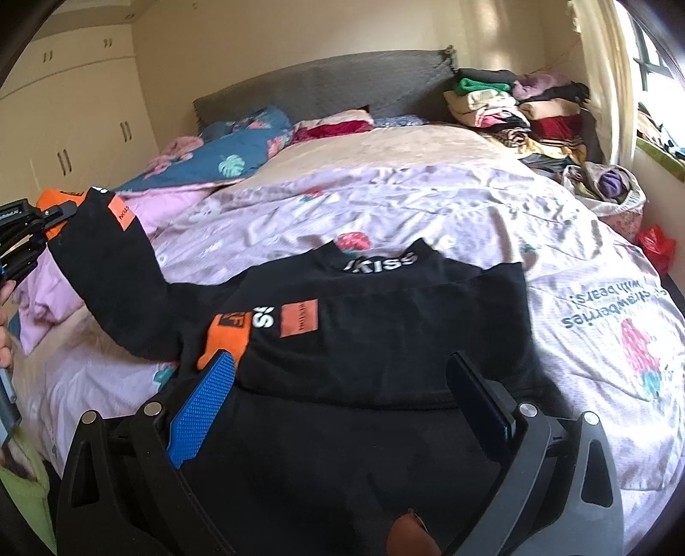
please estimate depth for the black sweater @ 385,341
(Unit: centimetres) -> ~24.6cm
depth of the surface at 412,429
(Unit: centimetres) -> ~17.3cm
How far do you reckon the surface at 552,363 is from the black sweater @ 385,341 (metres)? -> ~0.173m
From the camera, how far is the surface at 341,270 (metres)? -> ~0.340m
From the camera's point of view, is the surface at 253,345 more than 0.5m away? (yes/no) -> no
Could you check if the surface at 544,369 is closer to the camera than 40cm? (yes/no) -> yes
